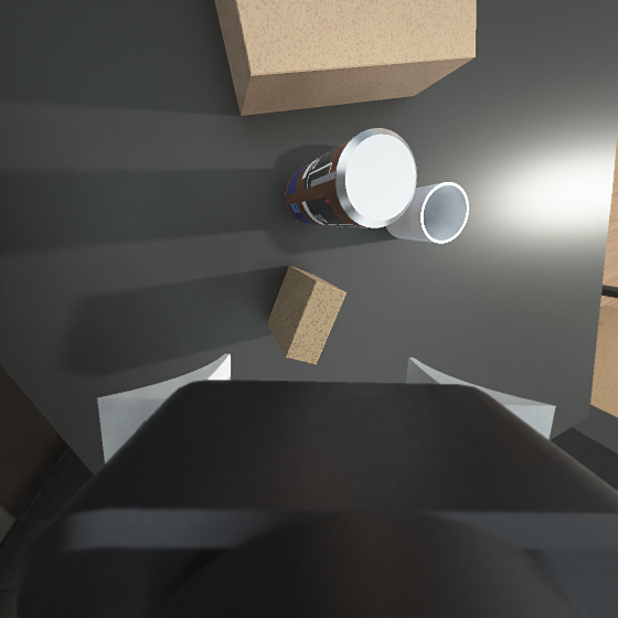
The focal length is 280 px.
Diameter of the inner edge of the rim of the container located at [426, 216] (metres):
0.05 m
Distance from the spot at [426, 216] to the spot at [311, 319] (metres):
0.19 m
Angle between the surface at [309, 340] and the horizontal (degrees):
0°
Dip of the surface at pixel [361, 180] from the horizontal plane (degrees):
0°
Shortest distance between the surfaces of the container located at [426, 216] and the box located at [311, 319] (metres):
0.10 m
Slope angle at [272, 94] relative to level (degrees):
90°
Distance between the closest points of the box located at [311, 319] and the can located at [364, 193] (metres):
0.04 m
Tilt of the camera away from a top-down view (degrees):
24°
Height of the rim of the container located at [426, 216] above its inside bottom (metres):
0.06 m
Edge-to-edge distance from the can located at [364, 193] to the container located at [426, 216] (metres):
0.06 m
